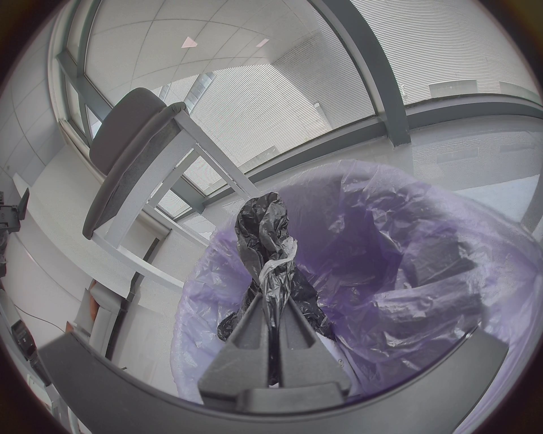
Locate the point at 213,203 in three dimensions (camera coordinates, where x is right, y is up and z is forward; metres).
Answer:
(-0.504, 0.125, 1.234)

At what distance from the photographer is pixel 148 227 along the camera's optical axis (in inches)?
73.90

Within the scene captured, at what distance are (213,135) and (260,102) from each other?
14.32 inches

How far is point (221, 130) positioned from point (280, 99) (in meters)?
0.373

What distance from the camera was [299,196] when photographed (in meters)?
0.139

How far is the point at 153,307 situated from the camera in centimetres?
80.2

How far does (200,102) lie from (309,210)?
837 millimetres

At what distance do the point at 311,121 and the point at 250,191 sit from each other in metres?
0.464

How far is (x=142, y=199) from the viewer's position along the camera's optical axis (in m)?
0.237

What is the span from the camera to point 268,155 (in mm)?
771

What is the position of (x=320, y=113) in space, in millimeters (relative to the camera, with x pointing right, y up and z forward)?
(202, 427, 506)

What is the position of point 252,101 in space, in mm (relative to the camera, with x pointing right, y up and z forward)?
(-80, 514, 541)

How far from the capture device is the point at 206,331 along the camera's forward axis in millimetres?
114

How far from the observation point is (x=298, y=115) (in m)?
0.545

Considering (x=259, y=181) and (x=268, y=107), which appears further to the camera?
(x=259, y=181)

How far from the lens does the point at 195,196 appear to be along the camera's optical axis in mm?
1247

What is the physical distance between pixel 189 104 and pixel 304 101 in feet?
1.988

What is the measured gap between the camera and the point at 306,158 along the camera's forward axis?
0.624 m

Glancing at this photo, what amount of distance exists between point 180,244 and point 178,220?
100.8 cm

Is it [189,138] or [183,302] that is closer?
[183,302]

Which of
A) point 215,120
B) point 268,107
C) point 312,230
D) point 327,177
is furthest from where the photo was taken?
point 215,120

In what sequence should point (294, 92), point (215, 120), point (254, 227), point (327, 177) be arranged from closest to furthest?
point (254, 227), point (327, 177), point (294, 92), point (215, 120)

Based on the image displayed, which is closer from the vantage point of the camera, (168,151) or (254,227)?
(254,227)
